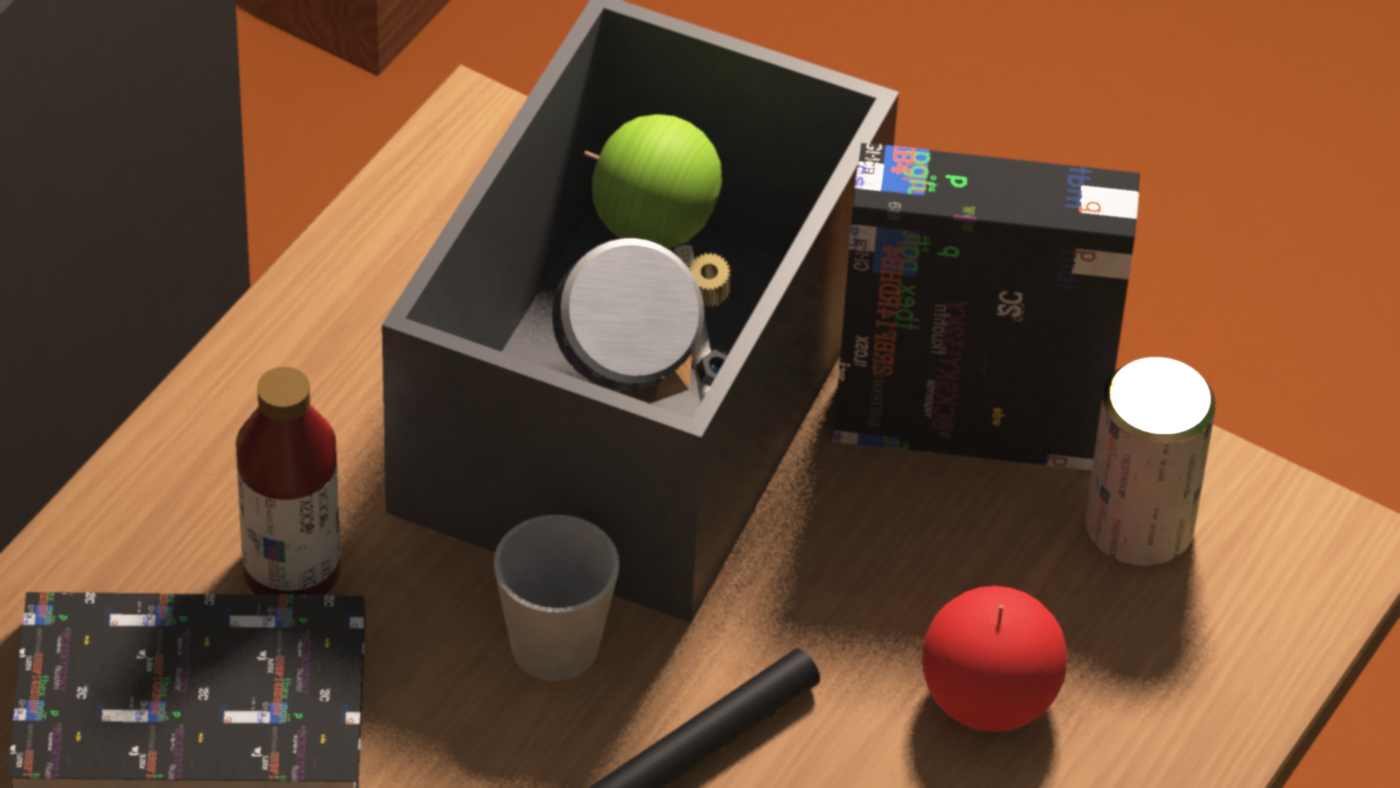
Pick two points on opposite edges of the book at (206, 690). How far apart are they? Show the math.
Actual span ~ 19.8 cm
Endpoints: (16, 690), (362, 690)
Span in the image = 362 - 16 = 346 px
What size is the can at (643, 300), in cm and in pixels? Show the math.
Actual span ~ 8.8 cm
Endpoints: (571, 364), (685, 265)
Span in the image = sqrt((685 - 571)**2 + (364 - 265)**2) = 151 px
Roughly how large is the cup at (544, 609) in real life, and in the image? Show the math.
Actual span ~ 9.5 cm
Endpoints: (528, 673), (568, 516)
Span in the image = sqrt((568 - 528)**2 + (673 - 516)**2) = 162 px
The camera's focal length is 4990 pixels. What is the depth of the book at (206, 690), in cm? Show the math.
Depth = focal length * actual span / span in the image = 4990 * 19.8 / 346 = 285.6 cm
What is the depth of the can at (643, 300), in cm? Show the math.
Depth = focal length * actual span / span in the image = 4990 * 8.8 / 151 = 290.8 cm
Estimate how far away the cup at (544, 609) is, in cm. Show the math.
Depth = focal length * actual span / span in the image = 4990 * 9.5 / 162 = 292.6 cm
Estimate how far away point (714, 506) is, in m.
2.904
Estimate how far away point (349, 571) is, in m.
2.963
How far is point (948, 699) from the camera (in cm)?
286.5
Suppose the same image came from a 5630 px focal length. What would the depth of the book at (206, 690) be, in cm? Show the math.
Depth = focal length * actual span / span in the image = 5630 * 19.8 / 346 = 322.2 cm
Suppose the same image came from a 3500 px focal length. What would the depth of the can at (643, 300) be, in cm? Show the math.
Depth = focal length * actual span / span in the image = 3500 * 8.8 / 151 = 204.0 cm
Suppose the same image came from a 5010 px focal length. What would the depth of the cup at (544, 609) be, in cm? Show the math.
Depth = focal length * actual span / span in the image = 5010 * 9.5 / 162 = 293.8 cm
